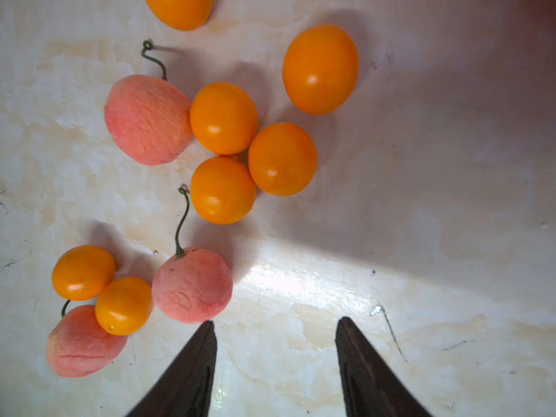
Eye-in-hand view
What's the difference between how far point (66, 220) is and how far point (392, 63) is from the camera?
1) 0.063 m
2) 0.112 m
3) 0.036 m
1
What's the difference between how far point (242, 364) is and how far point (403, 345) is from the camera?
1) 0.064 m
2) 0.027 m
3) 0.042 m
2
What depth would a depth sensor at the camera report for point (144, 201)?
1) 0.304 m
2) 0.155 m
2
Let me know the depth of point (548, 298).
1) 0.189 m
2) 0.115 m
2
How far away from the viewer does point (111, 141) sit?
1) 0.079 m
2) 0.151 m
2
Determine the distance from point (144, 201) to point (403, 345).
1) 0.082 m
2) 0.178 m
2
